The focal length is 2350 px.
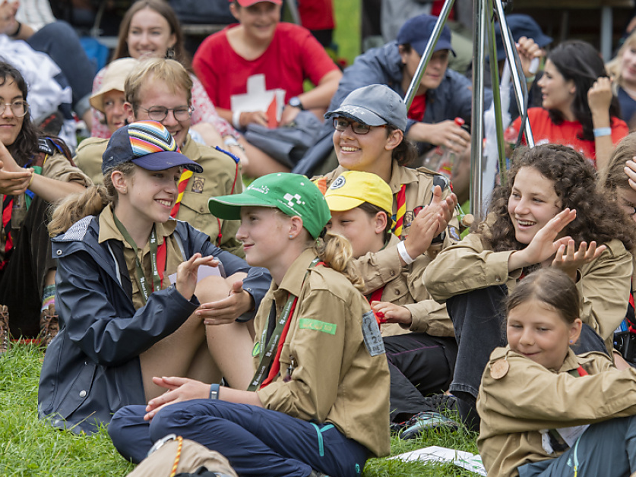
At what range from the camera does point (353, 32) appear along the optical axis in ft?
107

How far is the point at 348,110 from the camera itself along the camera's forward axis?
10814 mm

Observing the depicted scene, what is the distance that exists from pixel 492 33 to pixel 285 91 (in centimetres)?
499

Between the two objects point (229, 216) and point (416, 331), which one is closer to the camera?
point (229, 216)

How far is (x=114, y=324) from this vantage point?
881 centimetres

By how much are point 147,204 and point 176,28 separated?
535cm

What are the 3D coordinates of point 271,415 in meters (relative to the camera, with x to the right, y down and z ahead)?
(-0.16, 0.60, 7.97)

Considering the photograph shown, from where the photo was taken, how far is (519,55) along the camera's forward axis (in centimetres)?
1543

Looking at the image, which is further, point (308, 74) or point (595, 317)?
point (308, 74)

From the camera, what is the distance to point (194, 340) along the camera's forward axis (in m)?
9.33

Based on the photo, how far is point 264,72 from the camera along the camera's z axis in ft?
52.0

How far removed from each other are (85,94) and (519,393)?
8.74m

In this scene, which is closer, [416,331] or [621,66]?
[416,331]

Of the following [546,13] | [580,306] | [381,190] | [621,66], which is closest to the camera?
[580,306]

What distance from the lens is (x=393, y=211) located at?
1094 cm

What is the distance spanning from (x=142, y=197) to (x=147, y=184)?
52mm

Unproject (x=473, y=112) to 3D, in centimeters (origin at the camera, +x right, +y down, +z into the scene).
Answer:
(74, -60, 1125)

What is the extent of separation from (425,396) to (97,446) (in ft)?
6.70

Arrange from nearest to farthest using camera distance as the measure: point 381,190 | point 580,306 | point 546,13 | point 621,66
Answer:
point 580,306, point 381,190, point 621,66, point 546,13

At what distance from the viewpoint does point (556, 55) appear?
13654 millimetres

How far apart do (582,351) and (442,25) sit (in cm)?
363

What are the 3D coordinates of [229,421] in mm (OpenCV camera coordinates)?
(-294, 609, 7845)

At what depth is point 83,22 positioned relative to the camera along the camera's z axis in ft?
63.3
